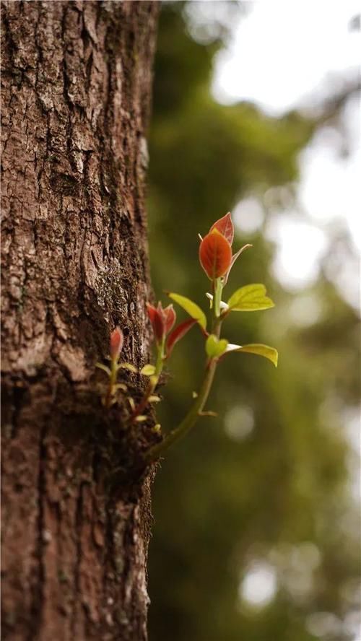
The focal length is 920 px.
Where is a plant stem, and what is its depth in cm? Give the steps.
Location: (201, 395)
Edge pixels: (154, 460), (221, 282)
Span in the image = √((221 - 154)² + (460 - 282)²) = 190 px
Physical span ≈ 9.2 cm
Depth = focal length · physical span / span in the image = 920 · 9.2 / 190 = 44.5 cm
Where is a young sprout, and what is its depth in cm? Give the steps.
Location: (172, 334)
Edge pixels: (144, 458), (244, 245)
Span in the image = √((244 - 144)² + (458 - 245)²) = 235 px
Physical span ≈ 12.0 cm
Depth = focal length · physical span / span in the image = 920 · 12.0 / 235 = 47.0 cm
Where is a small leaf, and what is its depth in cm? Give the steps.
Location: (258, 351)
Edge pixels: (229, 345), (277, 355)
Span in the image = √((277 - 229)² + (355 - 345)²) = 49 px
Physical span ≈ 2.7 cm
Depth = focal length · physical span / span in the image = 920 · 2.7 / 49 = 50.7 cm
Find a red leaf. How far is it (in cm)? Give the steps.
Location: (215, 254)
Edge pixels: (214, 228), (215, 278)
Span in the image = √((215 - 214)² + (278 - 228)²) = 50 px
Physical span ≈ 2.6 cm
Depth = focal length · physical span / span in the image = 920 · 2.6 / 50 = 47.8 cm
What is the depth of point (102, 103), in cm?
60.6
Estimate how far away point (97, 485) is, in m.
0.44
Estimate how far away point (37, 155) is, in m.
0.54
